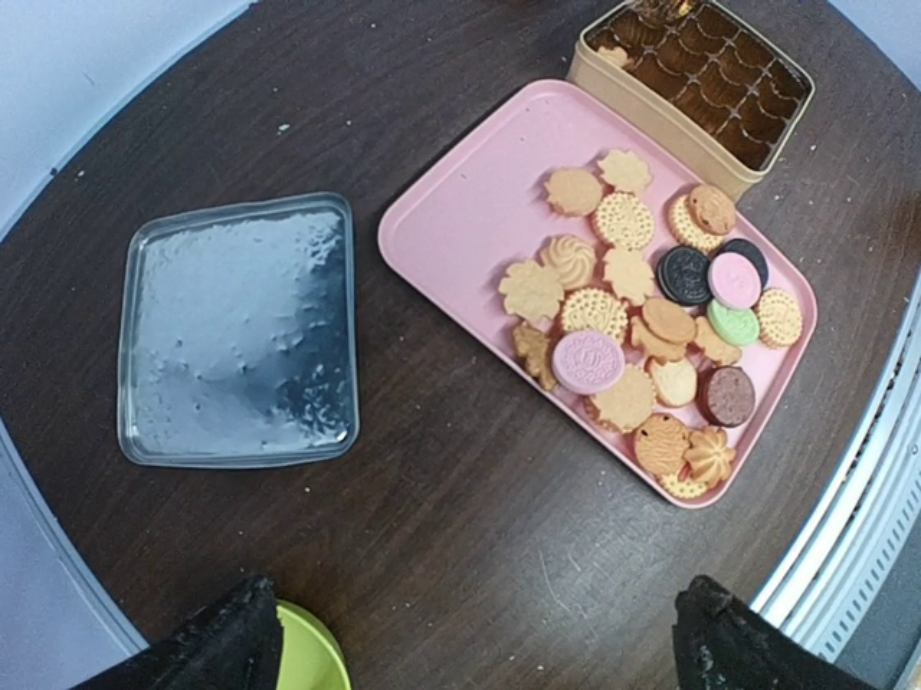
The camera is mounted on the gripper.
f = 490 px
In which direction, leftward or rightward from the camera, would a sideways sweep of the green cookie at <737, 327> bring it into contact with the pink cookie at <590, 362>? Leftward.
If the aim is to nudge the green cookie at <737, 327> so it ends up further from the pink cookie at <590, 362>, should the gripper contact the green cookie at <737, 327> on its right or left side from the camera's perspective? Left.
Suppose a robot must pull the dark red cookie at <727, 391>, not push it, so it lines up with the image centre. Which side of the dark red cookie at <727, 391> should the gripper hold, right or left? Left.
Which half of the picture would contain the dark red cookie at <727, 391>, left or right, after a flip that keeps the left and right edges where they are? Right.
